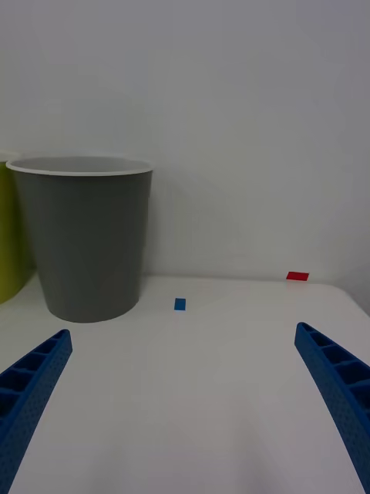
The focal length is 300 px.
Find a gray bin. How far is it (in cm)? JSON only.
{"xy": [86, 239], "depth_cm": 40.2}
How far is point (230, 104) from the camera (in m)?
0.51
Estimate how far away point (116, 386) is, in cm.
35.5
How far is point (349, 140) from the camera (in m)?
0.53
